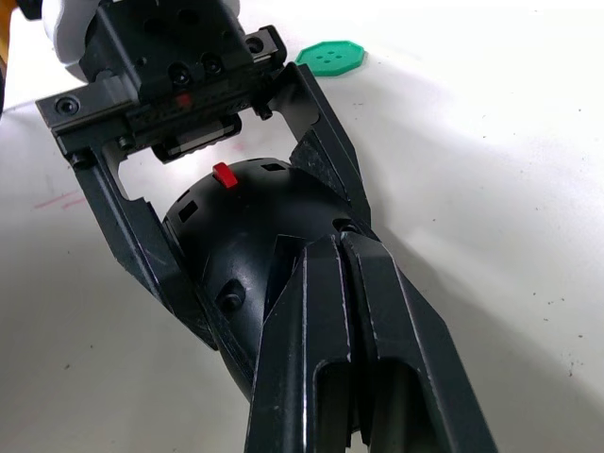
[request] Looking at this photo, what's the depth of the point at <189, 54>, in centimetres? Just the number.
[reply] 11
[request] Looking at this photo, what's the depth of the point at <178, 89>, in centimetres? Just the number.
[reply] 11
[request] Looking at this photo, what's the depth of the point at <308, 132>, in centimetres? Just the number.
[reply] 14
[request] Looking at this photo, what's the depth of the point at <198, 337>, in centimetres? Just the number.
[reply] 11
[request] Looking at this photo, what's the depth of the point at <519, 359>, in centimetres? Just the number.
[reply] 11
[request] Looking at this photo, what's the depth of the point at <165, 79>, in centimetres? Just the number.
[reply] 11
